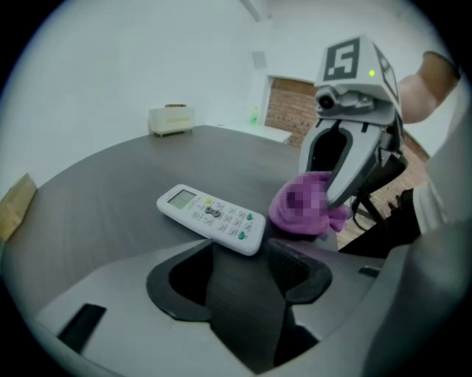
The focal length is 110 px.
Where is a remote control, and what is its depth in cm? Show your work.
Location: (212, 218)
Opposite edges: (203, 236), (219, 198)
Span in pixels = √((219 − 203)² + (236 − 198)²) = 41 px
True span ≈ 4.5 cm
Depth = focal length × true span / span in pixels = 110 × 4.5 / 41 = 12.1 cm
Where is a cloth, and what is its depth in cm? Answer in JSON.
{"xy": [303, 207], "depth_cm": 8.9}
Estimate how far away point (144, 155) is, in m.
0.261
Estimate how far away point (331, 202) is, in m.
0.084
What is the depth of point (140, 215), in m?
0.117
